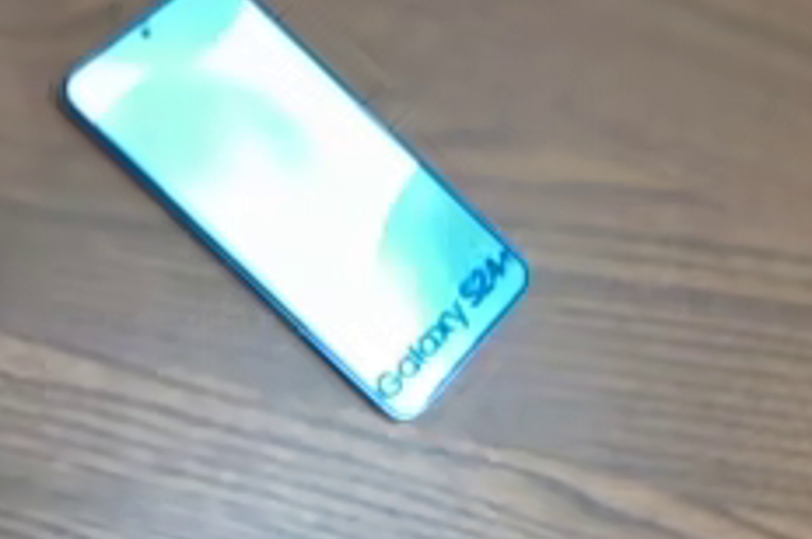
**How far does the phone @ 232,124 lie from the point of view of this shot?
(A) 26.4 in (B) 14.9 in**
(B) 14.9 in

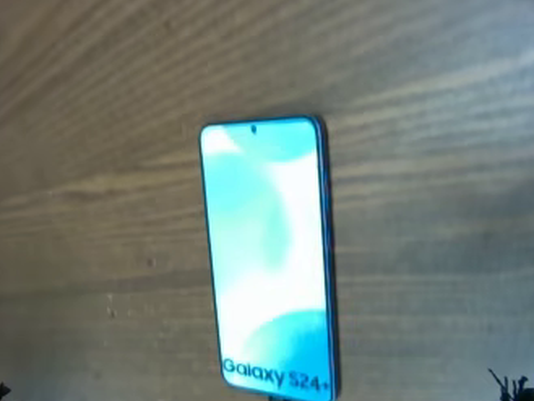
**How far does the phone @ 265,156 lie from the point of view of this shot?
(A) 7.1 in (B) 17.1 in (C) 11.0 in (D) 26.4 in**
(C) 11.0 in

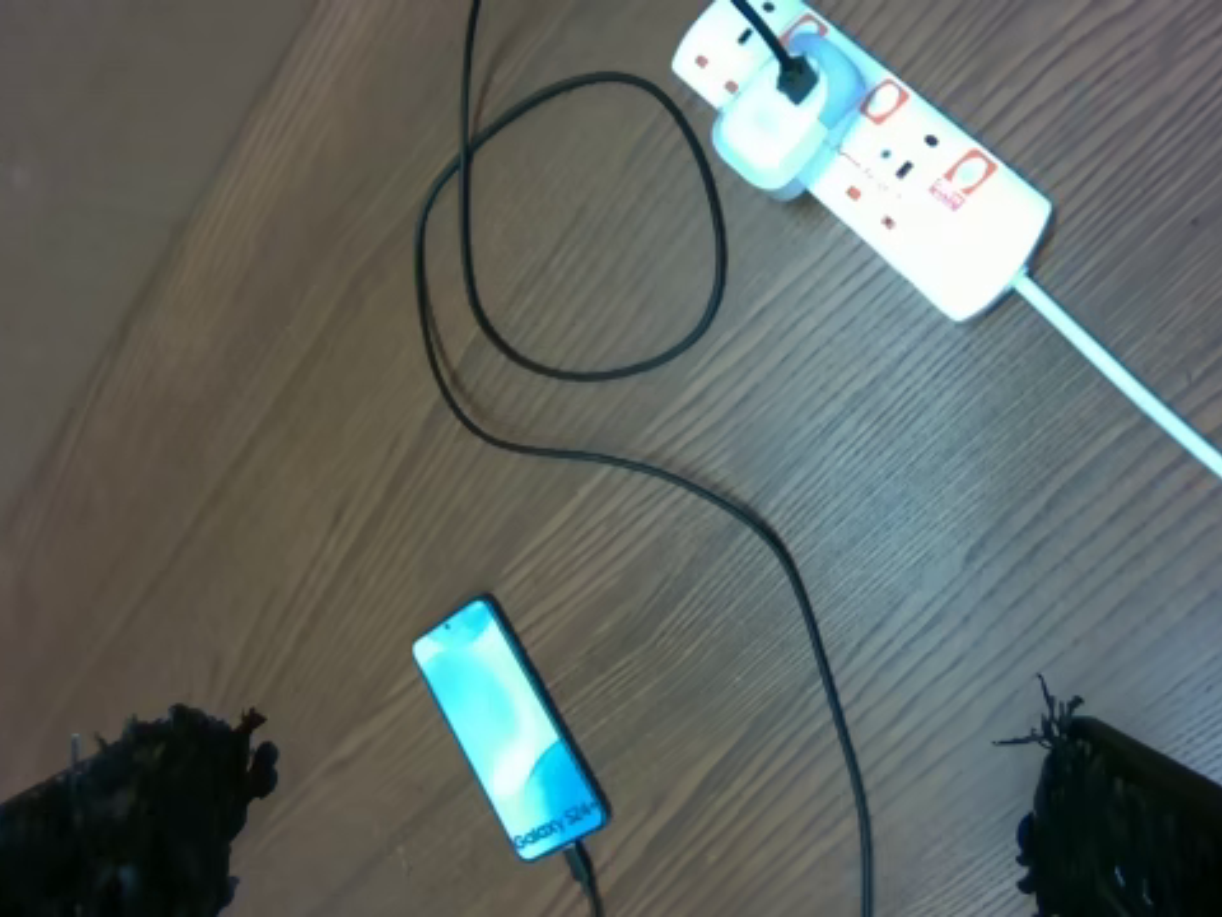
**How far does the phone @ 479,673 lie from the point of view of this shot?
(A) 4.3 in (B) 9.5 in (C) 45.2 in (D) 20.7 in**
(D) 20.7 in

